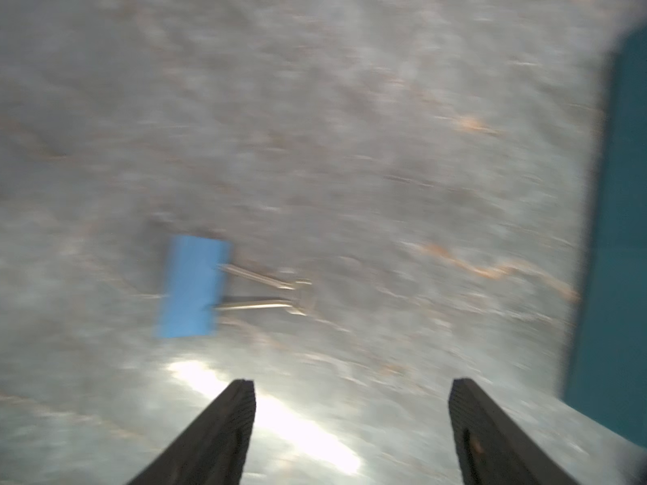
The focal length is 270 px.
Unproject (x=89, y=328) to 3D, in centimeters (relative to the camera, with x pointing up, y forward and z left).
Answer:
(-4.3, 15.8, 12.4)

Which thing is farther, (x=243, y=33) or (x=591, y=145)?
(x=591, y=145)

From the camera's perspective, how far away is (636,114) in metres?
0.201

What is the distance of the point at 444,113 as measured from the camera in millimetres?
203

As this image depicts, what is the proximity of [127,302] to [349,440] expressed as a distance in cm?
15.9

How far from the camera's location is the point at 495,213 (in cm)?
21.1

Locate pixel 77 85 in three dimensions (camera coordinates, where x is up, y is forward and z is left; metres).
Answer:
(0.080, 0.159, 0.133)

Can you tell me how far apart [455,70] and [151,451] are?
12.39 inches

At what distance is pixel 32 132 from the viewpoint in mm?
155

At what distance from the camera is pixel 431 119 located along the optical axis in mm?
201

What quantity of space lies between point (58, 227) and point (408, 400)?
23.4 centimetres

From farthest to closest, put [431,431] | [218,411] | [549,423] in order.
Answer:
[549,423]
[431,431]
[218,411]

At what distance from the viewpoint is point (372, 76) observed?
7.57 inches

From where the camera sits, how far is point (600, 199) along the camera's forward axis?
0.224 metres

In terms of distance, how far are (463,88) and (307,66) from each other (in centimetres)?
12.5

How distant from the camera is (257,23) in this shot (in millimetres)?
178

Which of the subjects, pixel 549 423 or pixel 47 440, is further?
pixel 549 423
